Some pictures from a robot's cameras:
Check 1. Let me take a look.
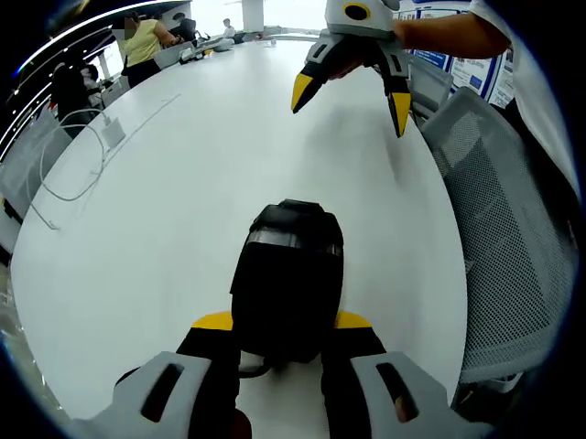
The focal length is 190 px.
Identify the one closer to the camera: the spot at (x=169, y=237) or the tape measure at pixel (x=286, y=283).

tape measure at pixel (x=286, y=283)

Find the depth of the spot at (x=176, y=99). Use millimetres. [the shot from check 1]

369

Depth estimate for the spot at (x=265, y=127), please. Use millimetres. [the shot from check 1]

267

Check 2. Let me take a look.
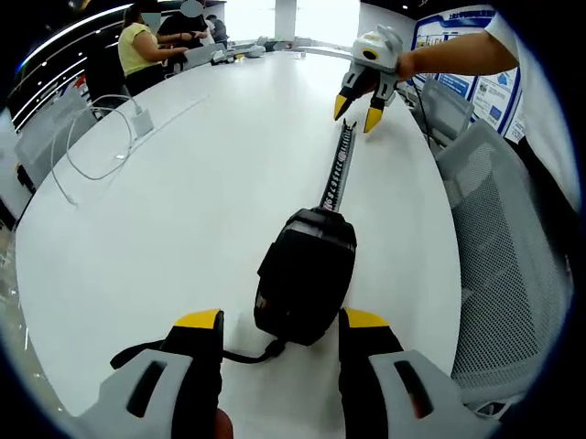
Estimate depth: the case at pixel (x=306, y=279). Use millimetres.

85

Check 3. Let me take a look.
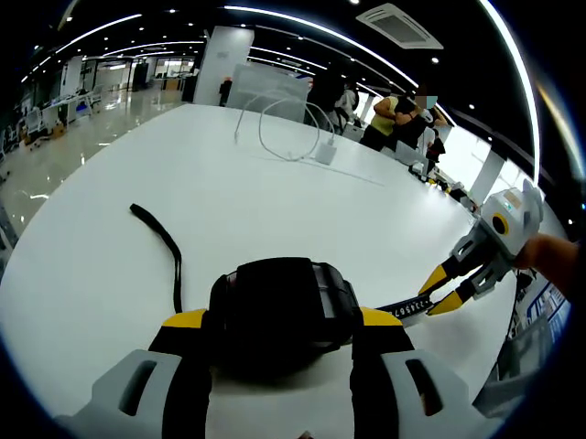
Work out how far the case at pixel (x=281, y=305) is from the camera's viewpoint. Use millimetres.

78

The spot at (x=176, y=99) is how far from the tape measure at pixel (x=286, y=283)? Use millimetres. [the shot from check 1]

540

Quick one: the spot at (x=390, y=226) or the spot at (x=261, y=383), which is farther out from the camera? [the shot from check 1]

spot at (x=390, y=226)

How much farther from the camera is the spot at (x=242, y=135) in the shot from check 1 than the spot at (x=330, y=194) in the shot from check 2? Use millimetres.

43

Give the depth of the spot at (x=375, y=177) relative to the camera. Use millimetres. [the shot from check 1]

218

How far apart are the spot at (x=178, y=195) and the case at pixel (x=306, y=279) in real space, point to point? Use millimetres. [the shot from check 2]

210

